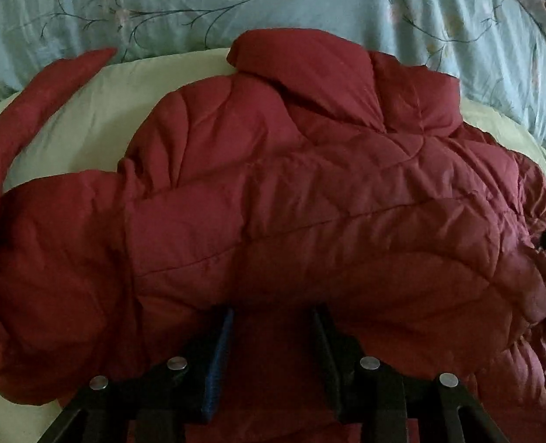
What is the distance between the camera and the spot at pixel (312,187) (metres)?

roughly 0.124 m

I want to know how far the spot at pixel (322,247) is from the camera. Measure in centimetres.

roughly 11.5 cm

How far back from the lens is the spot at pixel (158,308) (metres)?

roughly 0.102 m

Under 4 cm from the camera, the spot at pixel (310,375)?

no

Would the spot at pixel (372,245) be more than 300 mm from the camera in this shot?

no

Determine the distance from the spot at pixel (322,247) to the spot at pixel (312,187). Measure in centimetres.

roughly 2.8 cm

